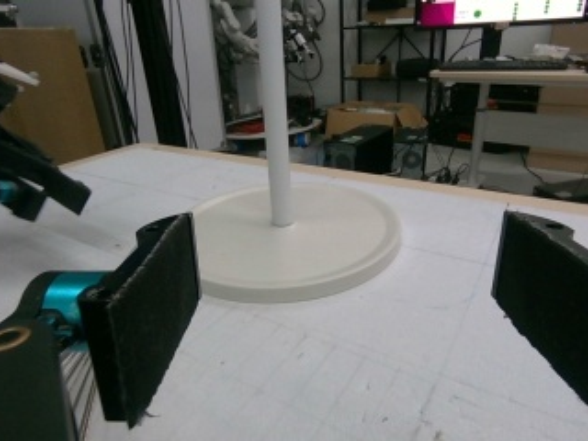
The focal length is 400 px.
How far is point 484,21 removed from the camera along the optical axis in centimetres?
152.5

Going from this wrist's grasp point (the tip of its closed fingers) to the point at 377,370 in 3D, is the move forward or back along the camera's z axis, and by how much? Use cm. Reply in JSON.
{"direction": "forward", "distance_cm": 10.3}

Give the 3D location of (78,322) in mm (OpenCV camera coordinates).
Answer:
(-37, 18, 70)

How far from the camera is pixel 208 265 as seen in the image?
1.004 feet

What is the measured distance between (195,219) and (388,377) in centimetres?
24.2

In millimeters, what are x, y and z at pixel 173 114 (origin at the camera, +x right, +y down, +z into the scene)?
(-429, -378, 1435)

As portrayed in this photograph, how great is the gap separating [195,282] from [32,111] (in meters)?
2.06

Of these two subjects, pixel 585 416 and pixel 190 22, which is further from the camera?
pixel 190 22

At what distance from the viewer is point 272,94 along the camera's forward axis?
0.32 m

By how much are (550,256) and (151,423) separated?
19.2 centimetres

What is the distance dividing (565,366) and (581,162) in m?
2.83

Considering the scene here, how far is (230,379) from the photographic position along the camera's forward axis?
0.22 meters

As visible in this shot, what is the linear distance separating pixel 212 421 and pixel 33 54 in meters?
2.03

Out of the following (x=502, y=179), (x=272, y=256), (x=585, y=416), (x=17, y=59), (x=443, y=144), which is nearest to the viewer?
(x=585, y=416)

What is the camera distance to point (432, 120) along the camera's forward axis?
10.012 ft

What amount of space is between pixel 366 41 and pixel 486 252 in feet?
11.64

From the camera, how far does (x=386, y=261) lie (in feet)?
1.00

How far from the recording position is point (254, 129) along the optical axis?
10.098 feet

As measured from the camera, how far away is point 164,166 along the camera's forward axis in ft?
1.95

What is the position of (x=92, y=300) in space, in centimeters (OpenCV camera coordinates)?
(-3.1, 1.2, 6.3)

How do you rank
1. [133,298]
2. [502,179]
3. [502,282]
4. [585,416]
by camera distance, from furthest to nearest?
[502,179] → [585,416] → [502,282] → [133,298]

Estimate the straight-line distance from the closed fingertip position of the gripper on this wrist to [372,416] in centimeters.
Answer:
12.0

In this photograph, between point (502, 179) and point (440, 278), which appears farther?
point (502, 179)

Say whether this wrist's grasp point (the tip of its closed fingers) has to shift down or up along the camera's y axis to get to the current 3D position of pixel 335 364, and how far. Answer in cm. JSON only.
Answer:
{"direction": "down", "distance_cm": 7.4}

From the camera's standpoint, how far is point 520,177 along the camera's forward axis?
93.17 inches

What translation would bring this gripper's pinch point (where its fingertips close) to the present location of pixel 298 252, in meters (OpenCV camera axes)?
(-0.008, 0.019, 0.201)

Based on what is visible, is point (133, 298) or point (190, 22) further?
point (190, 22)
